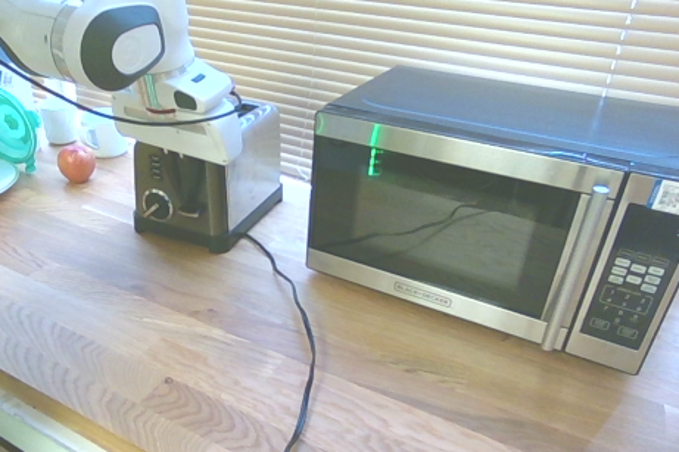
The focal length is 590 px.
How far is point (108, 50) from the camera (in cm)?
59.2
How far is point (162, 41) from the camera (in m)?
0.64
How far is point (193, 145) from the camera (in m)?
0.76
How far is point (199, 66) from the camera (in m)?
0.72
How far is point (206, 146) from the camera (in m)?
0.74
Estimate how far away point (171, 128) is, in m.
0.76
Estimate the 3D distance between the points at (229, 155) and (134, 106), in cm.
15.3
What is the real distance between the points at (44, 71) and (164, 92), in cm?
13.4
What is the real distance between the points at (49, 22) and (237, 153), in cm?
26.1
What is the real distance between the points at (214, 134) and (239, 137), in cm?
3.4
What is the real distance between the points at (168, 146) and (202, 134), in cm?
7.2
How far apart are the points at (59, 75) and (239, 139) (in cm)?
22.3
